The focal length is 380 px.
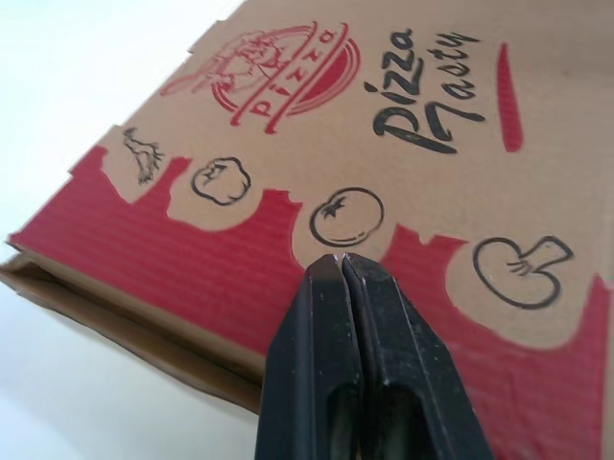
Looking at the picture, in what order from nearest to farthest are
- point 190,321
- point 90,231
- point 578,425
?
point 578,425 → point 190,321 → point 90,231

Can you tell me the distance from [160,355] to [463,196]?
0.336ft

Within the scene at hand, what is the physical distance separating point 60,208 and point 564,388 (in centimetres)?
16.6

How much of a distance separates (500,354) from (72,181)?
0.159m

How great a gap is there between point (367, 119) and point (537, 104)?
5.9 cm

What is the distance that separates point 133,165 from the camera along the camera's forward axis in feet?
0.486

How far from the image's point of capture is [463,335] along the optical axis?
0.299ft

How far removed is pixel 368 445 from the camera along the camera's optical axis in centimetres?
6.2

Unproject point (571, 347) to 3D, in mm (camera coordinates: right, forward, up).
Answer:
(60, 86, -27)

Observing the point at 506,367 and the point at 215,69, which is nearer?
the point at 506,367

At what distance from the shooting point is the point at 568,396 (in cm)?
8.0

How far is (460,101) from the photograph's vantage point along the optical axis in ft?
0.452

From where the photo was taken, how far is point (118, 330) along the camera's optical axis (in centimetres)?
12.0

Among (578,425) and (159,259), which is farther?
(159,259)

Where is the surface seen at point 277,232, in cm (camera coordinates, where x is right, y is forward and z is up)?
(-1.0, 11.8, 0.0)

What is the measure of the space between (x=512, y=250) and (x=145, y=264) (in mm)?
109

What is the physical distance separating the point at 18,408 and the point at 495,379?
172 millimetres

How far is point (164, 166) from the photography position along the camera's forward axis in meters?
0.145

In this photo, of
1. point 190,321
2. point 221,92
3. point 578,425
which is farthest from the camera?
point 221,92

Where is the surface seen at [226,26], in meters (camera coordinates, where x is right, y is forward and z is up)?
(-0.045, 0.203, 0.111)

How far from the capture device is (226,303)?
0.107m

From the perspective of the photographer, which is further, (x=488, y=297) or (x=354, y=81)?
(x=354, y=81)

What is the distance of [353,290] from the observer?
82 mm
